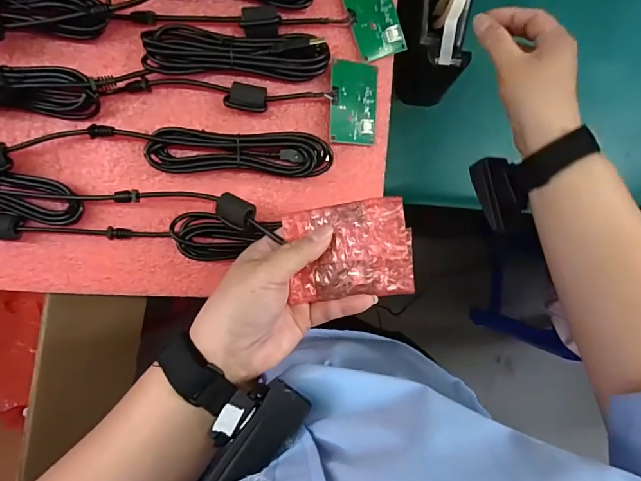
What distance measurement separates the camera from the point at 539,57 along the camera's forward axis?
33.4 centimetres

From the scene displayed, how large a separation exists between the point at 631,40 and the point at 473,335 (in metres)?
1.003

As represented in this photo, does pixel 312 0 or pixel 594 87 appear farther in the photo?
pixel 594 87

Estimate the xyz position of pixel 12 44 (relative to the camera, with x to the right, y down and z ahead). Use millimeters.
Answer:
(-257, -164, 340)

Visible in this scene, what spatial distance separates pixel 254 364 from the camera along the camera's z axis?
0.906 feet

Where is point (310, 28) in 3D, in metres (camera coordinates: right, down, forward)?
(-0.008, -0.185, 0.356)

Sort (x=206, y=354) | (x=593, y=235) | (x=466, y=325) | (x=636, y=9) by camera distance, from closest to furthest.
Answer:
(x=206, y=354)
(x=593, y=235)
(x=636, y=9)
(x=466, y=325)

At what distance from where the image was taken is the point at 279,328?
0.969ft

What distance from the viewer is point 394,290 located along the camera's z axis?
11.24 inches

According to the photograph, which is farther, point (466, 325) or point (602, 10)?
point (466, 325)

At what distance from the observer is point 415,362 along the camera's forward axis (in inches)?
18.04

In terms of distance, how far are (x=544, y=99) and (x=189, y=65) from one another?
29.0cm

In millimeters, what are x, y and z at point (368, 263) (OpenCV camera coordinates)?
(34, 17, 292)

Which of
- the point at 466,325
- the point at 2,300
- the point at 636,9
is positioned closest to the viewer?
the point at 636,9

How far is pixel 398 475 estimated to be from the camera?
176 mm

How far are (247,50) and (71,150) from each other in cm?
17.3

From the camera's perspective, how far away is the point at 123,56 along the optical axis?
34.5 cm

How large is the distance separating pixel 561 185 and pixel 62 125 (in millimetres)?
414

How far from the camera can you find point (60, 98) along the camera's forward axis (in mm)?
343

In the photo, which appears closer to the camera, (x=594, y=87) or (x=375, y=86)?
(x=375, y=86)

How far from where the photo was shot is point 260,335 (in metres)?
0.273

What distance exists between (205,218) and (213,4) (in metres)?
0.181

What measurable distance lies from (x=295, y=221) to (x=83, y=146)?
199mm
